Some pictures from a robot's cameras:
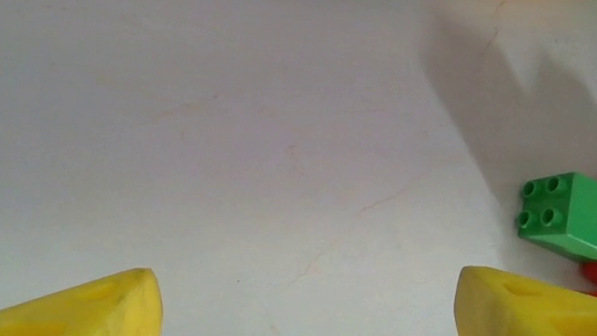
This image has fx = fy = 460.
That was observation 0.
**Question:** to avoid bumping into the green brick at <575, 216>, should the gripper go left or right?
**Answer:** Left

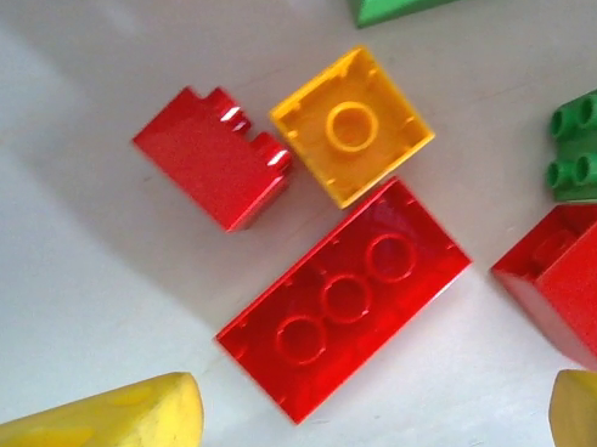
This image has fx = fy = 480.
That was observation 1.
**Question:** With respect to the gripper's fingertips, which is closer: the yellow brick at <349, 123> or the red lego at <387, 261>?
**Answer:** The red lego

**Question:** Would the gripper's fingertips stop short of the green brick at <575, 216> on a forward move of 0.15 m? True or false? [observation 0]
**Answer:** False

